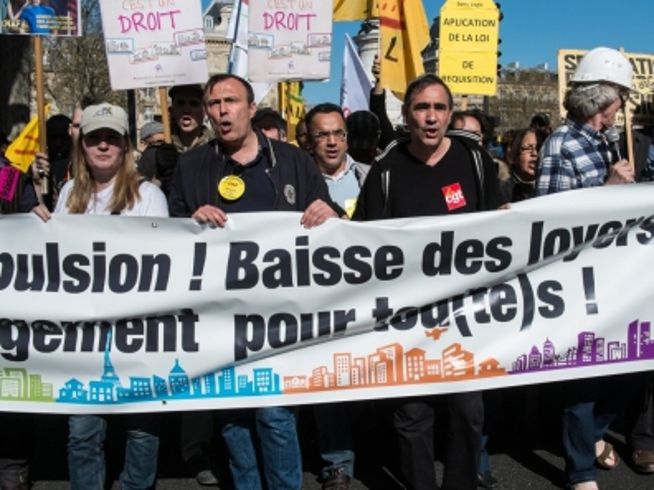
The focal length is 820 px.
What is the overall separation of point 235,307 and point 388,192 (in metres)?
0.89

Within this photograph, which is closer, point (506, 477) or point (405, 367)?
point (405, 367)

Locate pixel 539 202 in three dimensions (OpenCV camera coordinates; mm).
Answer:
(983, -199, 3731)

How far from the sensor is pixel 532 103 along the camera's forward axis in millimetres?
53194

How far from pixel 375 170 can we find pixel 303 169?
1.14 ft

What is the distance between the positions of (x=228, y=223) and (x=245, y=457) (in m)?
1.07

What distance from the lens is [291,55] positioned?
19.6ft

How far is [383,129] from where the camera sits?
21.3 ft

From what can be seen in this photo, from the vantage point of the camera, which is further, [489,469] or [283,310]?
[489,469]

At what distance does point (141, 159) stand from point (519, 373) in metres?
3.12

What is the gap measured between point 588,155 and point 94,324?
8.26 feet

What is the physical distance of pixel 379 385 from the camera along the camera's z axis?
368 cm

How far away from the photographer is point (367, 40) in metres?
26.7

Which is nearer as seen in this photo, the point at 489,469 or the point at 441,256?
the point at 441,256

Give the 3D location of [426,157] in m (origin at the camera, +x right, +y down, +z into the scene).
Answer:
(0.47, -0.41, 3.80)

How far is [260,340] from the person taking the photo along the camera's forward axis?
3.69 m

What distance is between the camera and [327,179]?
4.85 m

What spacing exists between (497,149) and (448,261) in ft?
25.5

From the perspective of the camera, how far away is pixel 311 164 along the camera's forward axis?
12.6ft

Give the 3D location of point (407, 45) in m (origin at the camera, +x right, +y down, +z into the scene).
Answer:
(0.65, -1.62, 6.60)

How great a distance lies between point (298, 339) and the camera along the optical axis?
3.69 metres
